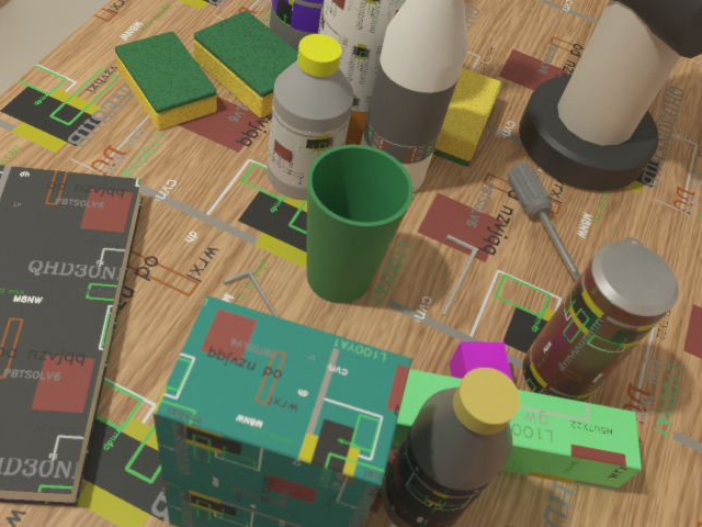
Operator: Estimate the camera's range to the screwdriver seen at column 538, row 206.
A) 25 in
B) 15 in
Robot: A)
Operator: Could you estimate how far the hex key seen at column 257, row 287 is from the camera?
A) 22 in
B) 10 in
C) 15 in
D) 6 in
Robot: A)
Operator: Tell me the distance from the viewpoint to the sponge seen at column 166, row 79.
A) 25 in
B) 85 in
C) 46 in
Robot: A)
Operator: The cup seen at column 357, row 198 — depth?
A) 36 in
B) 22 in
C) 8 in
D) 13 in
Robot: B)
